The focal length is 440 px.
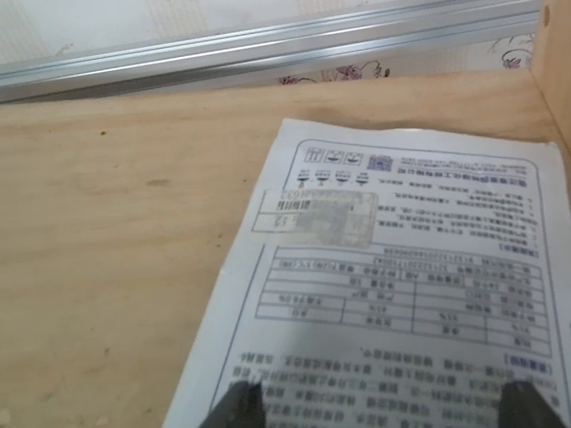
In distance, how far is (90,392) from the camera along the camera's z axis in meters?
0.13

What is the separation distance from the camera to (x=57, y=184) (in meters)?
0.19

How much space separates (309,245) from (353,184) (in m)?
0.03

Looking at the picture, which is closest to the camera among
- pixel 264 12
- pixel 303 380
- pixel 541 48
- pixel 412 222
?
pixel 303 380

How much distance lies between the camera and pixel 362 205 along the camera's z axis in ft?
0.48

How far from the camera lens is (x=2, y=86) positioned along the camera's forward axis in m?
0.37

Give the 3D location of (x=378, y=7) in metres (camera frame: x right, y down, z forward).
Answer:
(0.076, -0.158, 0.338)

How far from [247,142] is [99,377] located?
0.286ft

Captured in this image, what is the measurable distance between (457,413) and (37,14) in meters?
0.38

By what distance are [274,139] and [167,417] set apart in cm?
9.6

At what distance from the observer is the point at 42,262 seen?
0.542ft

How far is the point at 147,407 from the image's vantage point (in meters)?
0.13

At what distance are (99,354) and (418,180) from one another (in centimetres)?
10.5

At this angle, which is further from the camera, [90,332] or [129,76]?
[129,76]

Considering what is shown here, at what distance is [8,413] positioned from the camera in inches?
5.31

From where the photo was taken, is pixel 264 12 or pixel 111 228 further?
pixel 264 12

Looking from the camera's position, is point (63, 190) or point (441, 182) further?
point (63, 190)

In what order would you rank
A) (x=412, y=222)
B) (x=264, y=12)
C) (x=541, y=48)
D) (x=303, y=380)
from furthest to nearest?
1. (x=264, y=12)
2. (x=541, y=48)
3. (x=412, y=222)
4. (x=303, y=380)

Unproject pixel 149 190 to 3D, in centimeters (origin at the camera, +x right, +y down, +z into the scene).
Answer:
(-4.7, -0.9, 17.5)

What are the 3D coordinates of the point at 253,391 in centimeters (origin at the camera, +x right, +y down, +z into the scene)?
(-0.5, 3.4, 10.0)

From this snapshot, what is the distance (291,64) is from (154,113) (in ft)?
0.56

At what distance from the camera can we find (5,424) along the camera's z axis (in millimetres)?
133

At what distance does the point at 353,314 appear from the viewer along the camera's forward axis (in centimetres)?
12.3
